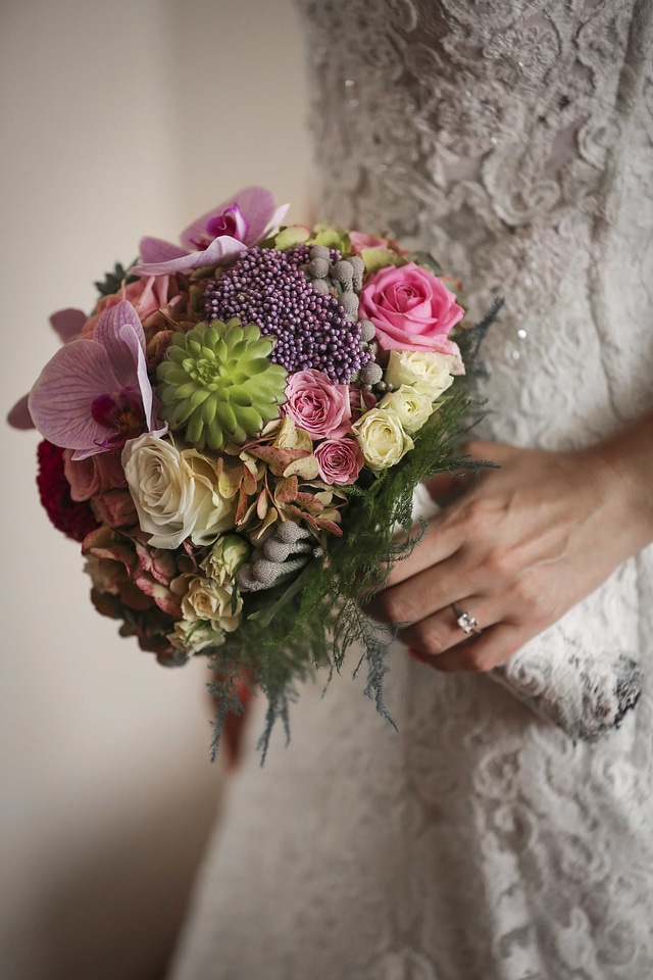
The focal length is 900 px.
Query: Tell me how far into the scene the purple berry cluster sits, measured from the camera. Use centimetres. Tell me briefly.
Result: The purple berry cluster sits about 48.2 centimeters away.
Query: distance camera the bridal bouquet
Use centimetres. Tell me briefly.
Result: Estimated at 47.6 centimeters.
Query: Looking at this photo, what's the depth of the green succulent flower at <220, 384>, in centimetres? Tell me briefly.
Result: 45.7 centimeters, roughly.
